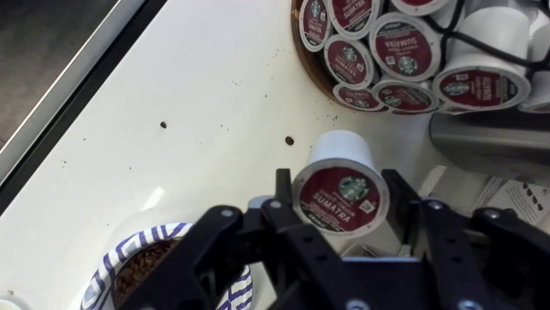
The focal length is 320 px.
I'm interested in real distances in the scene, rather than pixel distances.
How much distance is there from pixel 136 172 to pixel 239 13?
182 millimetres

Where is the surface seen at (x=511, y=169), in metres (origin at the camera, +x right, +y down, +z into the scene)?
(0.268, 0.016, 0.362)

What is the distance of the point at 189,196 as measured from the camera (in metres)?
0.317

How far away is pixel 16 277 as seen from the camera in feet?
0.909

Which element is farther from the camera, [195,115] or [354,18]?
[195,115]

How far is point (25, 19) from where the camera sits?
96.6 cm

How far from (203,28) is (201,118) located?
3.33 inches

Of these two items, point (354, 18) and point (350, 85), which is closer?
point (354, 18)

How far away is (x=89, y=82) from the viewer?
11.27 inches

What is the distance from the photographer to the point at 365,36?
0.223m

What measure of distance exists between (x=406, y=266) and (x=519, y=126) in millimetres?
320

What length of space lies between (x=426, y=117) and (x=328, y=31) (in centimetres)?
22.0

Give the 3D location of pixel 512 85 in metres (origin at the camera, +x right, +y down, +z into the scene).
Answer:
(0.131, -0.039, 0.176)

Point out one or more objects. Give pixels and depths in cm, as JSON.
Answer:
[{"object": "k-cup", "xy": [343, 198], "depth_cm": 15.9}]

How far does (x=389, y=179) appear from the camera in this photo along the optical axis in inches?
6.00

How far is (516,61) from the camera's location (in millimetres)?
163

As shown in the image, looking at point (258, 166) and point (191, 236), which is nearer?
point (191, 236)

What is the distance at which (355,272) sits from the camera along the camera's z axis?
89 millimetres
